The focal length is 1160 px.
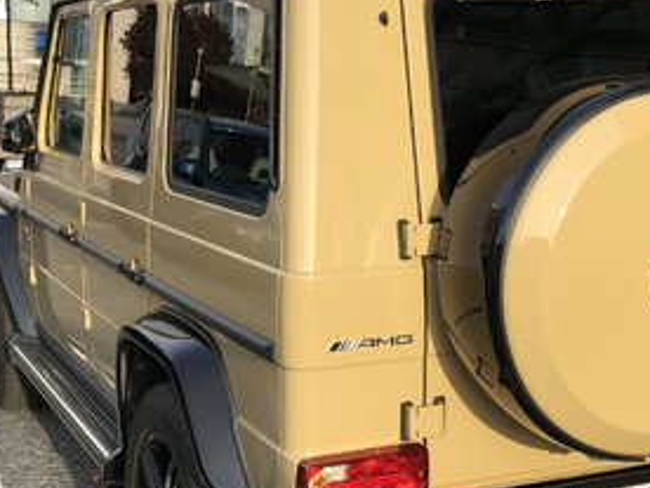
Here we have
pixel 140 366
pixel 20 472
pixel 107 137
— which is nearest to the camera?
pixel 140 366

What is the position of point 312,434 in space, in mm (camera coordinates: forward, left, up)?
(2576, 26, -417)

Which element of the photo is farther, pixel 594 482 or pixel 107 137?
pixel 107 137

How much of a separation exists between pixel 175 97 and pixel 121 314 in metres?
0.81

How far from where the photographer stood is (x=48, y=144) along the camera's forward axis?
479 centimetres

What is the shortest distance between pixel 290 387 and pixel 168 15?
134cm

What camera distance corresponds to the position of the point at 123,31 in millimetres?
3889

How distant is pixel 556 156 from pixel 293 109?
599 mm

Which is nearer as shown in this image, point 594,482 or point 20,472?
point 594,482

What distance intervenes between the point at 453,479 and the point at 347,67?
3.26ft

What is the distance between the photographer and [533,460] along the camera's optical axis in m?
2.81

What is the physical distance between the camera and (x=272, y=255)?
265cm

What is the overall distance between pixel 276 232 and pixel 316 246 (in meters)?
0.12

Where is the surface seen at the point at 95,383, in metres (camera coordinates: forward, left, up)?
(4.14, 0.80, -0.48)

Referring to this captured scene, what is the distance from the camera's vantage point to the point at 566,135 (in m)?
2.43

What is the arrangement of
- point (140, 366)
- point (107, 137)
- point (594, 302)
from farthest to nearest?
point (107, 137), point (140, 366), point (594, 302)

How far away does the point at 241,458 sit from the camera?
280 cm

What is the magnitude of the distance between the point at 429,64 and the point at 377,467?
93 centimetres

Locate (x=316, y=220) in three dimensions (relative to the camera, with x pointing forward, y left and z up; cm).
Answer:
(256, 2, 5)

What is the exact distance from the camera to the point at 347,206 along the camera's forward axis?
2591 mm

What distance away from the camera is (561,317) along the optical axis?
8.05ft

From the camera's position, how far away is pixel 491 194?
101 inches

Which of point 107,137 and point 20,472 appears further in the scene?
point 20,472
